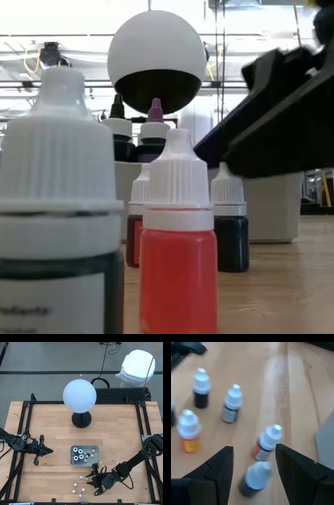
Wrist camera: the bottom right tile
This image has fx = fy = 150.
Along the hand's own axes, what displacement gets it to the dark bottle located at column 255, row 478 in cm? Left by 0.0 cm; down by 1.8 cm; back by 1.0 cm.
